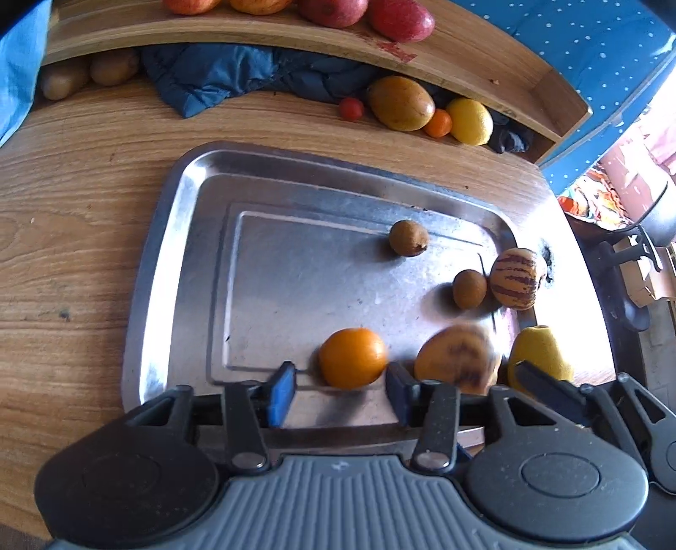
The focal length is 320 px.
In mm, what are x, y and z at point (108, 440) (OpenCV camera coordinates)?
(-56, 36, 54)

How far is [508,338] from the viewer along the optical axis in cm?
23.6

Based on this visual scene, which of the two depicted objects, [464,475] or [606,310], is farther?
[606,310]

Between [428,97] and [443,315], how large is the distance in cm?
21.2

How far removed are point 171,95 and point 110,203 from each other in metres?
0.119

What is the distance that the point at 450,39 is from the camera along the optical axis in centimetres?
28.4

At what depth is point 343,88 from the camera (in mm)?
264

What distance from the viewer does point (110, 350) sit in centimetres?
13.9

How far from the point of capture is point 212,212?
0.624 feet

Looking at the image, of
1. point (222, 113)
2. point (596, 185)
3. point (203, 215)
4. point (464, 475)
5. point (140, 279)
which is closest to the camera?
point (464, 475)

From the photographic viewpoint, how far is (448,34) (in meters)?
0.278

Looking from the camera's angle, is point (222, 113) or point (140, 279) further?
point (222, 113)

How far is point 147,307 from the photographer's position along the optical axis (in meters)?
0.143

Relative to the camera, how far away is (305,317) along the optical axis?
0.612ft

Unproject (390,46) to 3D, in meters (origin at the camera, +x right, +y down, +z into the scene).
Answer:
(0.051, -0.250, 0.244)

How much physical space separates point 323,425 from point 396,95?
27.9 centimetres

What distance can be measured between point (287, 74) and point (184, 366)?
0.266 metres

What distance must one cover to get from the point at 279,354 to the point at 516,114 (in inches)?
14.91

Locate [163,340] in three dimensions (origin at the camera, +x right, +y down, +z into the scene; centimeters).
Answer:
(-9.6, 2.6, 15.0)

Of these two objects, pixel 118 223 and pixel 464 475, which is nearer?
pixel 464 475

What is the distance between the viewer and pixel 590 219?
4.020 feet

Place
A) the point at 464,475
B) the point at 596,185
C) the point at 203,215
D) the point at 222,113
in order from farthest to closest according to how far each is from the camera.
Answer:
the point at 596,185 → the point at 222,113 → the point at 203,215 → the point at 464,475

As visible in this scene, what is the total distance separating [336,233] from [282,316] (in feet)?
0.235
